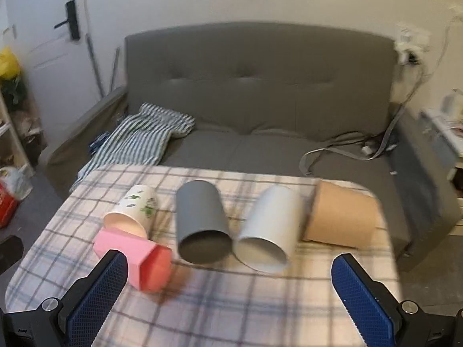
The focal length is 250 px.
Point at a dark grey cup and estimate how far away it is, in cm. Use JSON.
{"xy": [201, 223], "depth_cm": 27.7}
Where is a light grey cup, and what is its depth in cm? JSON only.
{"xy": [271, 229], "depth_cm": 26.6}
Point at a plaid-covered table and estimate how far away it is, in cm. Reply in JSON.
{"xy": [215, 317], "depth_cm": 25.2}
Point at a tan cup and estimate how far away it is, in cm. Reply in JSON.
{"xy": [342, 213], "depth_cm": 27.5}
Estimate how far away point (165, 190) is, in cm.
43.0
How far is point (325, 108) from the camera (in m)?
0.848
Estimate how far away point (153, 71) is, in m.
0.953
